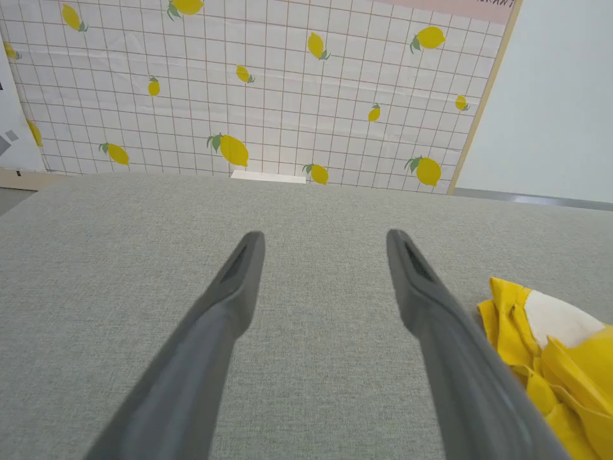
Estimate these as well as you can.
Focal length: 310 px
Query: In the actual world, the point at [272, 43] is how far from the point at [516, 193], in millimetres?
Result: 1061 millimetres
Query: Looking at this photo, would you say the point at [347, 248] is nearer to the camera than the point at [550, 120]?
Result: yes
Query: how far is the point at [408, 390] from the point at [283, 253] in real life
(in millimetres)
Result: 149 millimetres
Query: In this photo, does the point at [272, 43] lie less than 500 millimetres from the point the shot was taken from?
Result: no
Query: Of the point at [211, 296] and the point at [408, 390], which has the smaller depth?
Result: the point at [211, 296]
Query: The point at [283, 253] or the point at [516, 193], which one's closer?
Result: the point at [283, 253]
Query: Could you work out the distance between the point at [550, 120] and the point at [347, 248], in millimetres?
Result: 1166 millimetres
